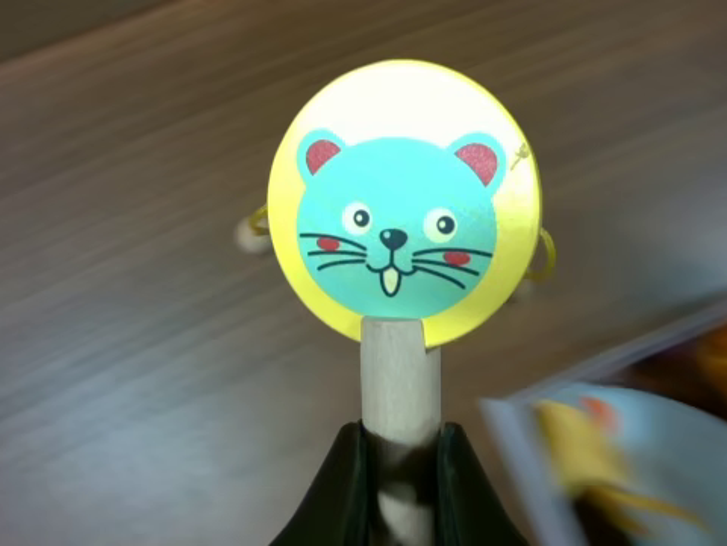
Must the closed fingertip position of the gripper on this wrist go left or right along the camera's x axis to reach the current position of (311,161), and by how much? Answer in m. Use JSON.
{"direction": "left", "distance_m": 0.017}

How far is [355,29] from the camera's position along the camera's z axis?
360 millimetres

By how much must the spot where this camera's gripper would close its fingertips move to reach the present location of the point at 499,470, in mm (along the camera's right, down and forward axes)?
(71, 81, 184)

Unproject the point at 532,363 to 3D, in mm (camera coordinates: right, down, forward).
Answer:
(103, 55, 291)

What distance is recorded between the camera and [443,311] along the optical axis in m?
0.087

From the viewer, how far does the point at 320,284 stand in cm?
9.3

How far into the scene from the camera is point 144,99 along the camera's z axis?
36.3 centimetres

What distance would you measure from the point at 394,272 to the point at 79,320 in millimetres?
305

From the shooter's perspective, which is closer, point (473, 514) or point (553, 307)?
point (473, 514)

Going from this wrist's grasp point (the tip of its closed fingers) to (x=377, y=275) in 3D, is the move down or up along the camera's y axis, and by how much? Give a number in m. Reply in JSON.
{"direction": "up", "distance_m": 0.034}

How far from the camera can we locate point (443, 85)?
82mm

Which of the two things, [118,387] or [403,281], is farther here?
[118,387]

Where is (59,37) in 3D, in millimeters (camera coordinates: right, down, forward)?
(-222, -173, 380)

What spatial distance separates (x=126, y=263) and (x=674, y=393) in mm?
339

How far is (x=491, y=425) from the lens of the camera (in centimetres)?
28.5

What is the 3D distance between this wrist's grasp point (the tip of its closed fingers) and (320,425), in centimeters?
21.2

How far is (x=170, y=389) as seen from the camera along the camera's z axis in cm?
31.1

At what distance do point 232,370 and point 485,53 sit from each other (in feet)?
0.907

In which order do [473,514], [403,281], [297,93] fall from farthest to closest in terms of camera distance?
[297,93] → [403,281] → [473,514]

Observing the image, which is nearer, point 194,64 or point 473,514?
point 473,514

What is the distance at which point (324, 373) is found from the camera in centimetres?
30.3

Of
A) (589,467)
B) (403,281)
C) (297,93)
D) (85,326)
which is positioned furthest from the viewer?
(297,93)

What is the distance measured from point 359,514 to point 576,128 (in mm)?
323

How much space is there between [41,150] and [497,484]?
37.4 cm

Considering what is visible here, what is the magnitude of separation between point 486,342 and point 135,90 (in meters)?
0.302

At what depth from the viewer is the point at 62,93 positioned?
0.370m

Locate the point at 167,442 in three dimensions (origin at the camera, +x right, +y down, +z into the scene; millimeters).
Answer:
(-116, 101, 303)
